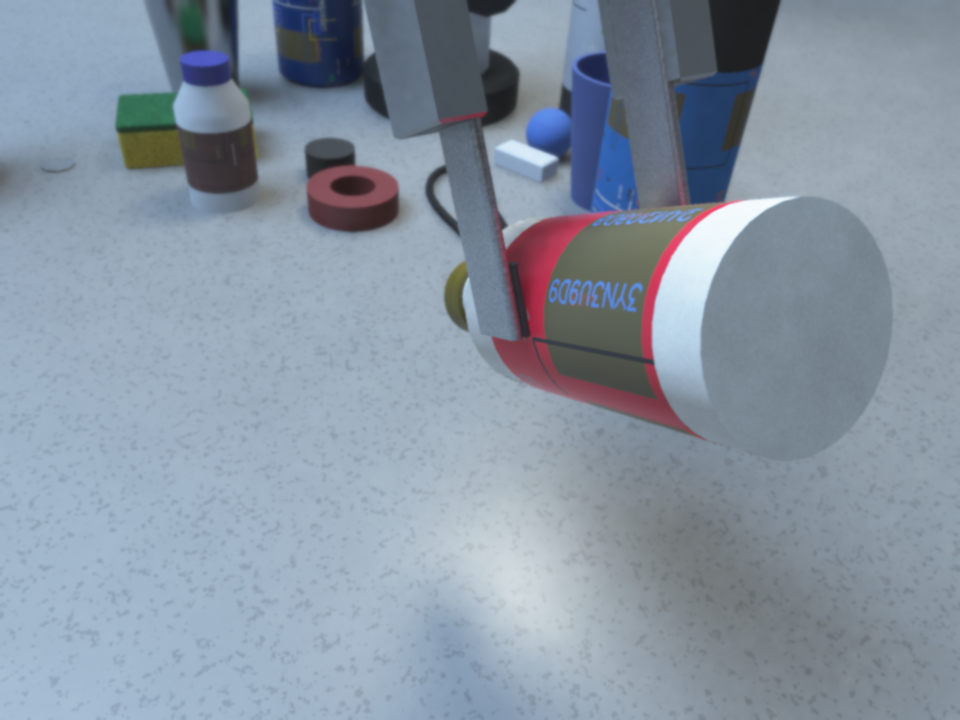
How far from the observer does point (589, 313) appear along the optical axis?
0.19 meters

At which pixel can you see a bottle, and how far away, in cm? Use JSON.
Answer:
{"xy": [215, 135], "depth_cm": 51.4}

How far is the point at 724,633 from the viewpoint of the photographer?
312 mm

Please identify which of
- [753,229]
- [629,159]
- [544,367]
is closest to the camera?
[753,229]

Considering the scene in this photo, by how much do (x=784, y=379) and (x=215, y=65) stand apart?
1.467 ft

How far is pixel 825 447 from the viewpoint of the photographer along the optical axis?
0.572 feet

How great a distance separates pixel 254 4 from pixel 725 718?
36.87 inches

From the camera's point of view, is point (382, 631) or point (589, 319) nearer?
point (589, 319)

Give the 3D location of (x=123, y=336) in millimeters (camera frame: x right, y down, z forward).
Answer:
(-198, -13, 436)

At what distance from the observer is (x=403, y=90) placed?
206 mm

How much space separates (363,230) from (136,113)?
20.7cm

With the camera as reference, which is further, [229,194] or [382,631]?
[229,194]

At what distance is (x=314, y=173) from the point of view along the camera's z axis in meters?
0.59

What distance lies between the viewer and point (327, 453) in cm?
37.6

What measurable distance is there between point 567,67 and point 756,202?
0.54 meters

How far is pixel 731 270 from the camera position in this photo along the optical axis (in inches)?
6.15

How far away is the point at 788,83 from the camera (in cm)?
83.6

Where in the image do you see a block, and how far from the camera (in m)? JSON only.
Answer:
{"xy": [526, 161], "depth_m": 0.613}

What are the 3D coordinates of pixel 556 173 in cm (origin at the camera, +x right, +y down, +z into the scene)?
(6.1, -14.9, 62.6)
